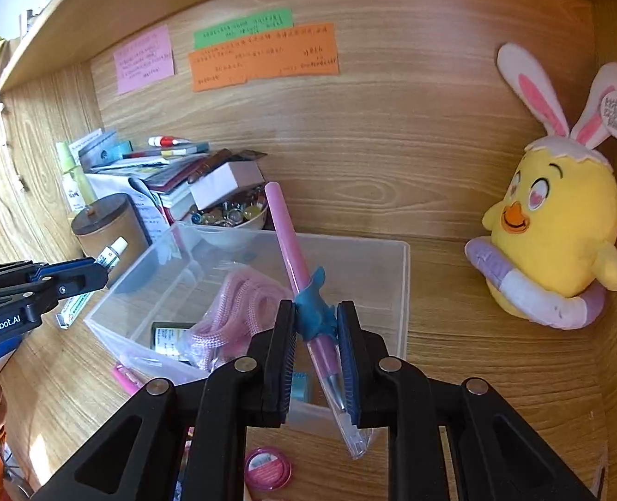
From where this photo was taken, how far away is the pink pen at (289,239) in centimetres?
Approx. 14.8 centimetres.
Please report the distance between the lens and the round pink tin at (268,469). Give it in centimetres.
Approx. 15.7 centimetres.
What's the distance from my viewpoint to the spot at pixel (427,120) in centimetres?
Approx. 27.9 centimetres.
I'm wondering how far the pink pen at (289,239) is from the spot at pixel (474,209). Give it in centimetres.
Approx. 28.6 centimetres.
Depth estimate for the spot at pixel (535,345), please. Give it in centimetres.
Approx. 20.5 centimetres.
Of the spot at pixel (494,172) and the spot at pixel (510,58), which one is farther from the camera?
The spot at pixel (494,172).
